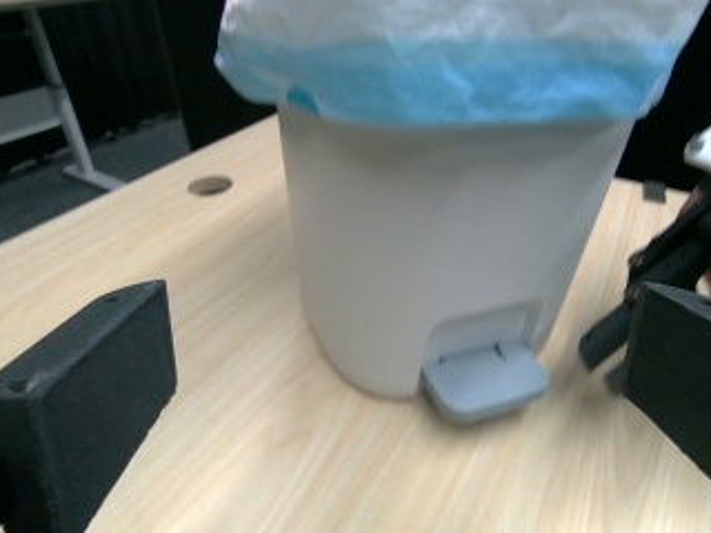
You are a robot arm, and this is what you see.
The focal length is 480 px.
### Tell me: the surface at x=429, y=96 or the bin at x=452, y=223, which is nearer the camera?
surface at x=429, y=96

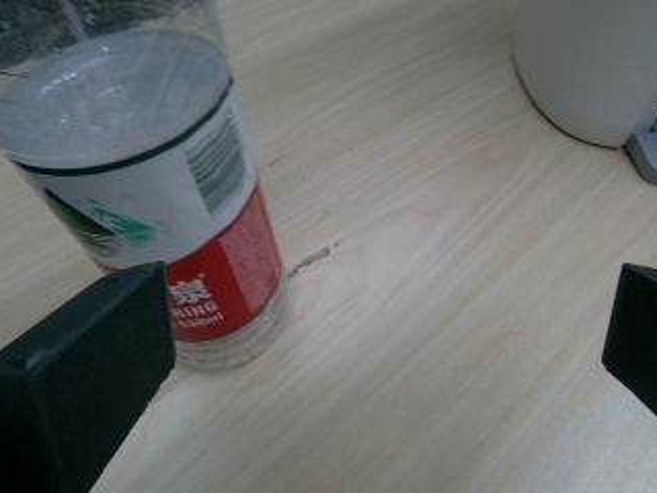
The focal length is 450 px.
### Tell me: the surface at x=87, y=442 or the bottle at x=148, y=185, which is nearer the camera?
surface at x=87, y=442

